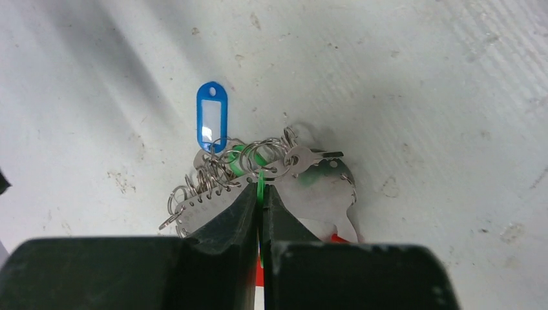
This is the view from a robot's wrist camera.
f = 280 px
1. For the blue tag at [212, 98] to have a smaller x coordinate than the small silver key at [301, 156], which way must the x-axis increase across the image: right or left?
right
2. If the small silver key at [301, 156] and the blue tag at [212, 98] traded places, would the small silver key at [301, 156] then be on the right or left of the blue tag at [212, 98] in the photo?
left
